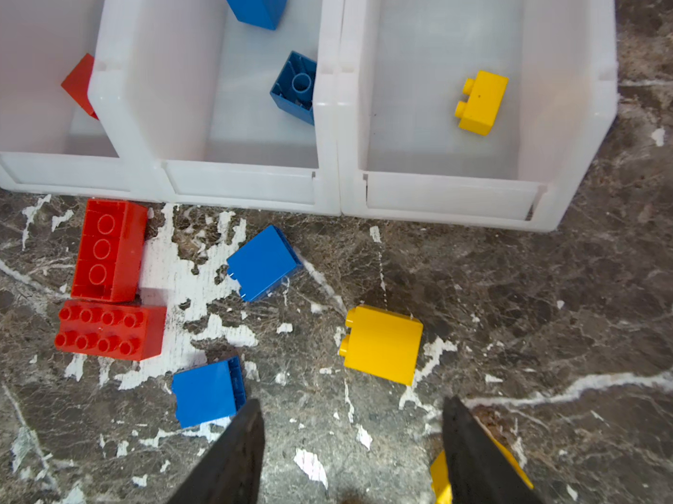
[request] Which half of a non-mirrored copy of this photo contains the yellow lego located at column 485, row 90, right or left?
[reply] right
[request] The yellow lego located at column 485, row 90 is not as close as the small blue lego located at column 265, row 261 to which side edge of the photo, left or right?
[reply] left
